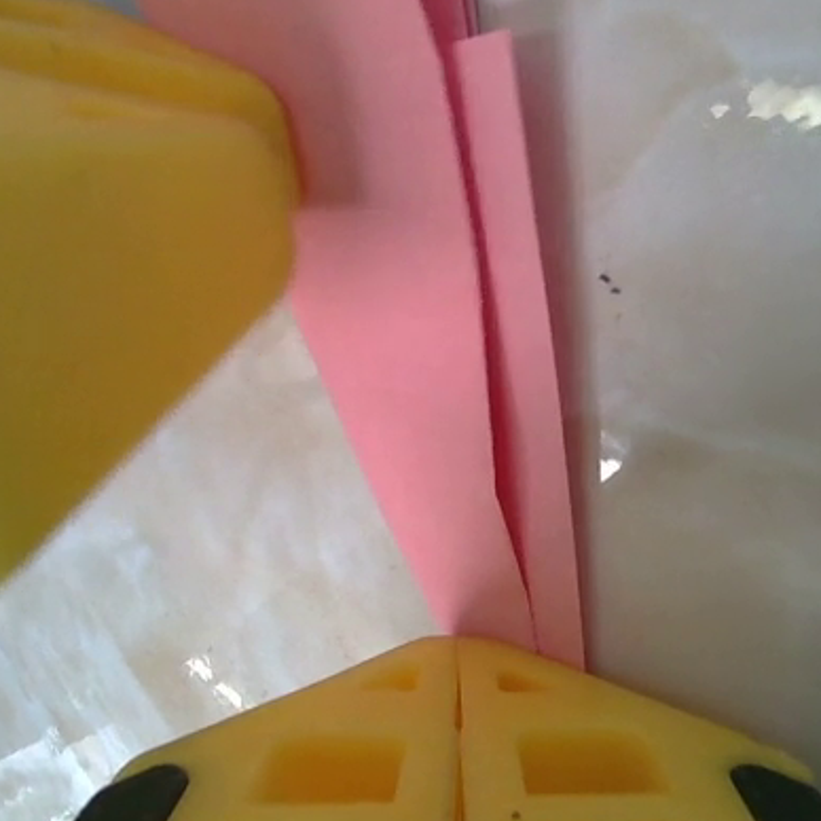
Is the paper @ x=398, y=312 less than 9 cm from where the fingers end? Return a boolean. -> True
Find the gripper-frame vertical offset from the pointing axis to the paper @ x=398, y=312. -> Up 4.1 cm
